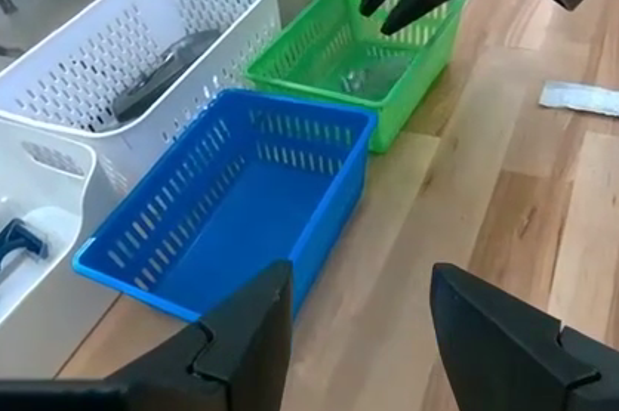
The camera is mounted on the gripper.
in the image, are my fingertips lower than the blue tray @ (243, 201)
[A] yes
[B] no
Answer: A
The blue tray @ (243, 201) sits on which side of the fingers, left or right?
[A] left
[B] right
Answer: A
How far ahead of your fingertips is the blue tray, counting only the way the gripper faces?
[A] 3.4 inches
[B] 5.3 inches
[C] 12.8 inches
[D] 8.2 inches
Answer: D
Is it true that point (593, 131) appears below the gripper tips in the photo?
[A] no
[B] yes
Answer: A
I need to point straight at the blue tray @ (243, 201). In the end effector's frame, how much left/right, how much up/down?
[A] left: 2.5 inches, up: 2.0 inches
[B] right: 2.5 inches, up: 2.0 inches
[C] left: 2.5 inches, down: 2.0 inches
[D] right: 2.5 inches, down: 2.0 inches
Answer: C
